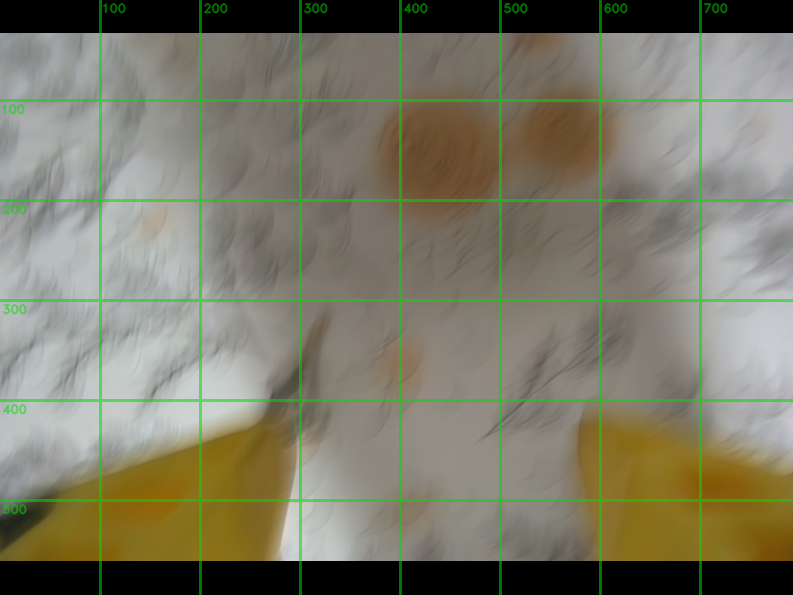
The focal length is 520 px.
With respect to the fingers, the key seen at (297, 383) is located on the left.
